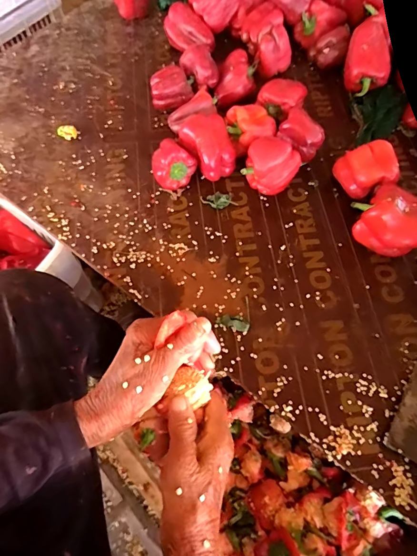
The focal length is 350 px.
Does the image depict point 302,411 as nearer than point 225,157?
Yes

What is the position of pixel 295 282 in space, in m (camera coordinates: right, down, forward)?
(0.122, 0.006, 0.492)

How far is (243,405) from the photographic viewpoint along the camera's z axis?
49.7cm

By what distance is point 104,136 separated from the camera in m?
0.60

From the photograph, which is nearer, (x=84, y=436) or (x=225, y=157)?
(x=84, y=436)

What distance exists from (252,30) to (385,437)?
27.07 inches

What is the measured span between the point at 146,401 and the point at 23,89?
0.65 m

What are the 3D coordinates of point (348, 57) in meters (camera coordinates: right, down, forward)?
(0.238, -0.375, 0.599)

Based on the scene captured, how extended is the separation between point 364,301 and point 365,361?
0.08m

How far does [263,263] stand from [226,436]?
0.902ft

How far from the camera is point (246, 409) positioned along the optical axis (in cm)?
50.4

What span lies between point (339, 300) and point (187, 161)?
29.8cm

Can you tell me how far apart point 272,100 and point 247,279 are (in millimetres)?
294

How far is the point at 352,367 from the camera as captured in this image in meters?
0.44

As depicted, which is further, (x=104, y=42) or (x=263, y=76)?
(x=104, y=42)

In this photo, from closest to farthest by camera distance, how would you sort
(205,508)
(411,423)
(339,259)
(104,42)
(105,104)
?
1. (205,508)
2. (411,423)
3. (339,259)
4. (105,104)
5. (104,42)

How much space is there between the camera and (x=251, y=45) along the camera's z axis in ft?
2.15

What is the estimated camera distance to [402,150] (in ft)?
1.91

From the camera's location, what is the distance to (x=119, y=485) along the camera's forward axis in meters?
0.62

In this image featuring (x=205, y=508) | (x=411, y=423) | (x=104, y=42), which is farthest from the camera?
(x=104, y=42)

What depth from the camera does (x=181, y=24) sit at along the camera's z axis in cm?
64.3

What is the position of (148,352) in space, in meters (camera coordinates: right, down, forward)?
(-0.045, 0.056, 0.266)

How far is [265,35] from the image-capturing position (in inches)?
23.90
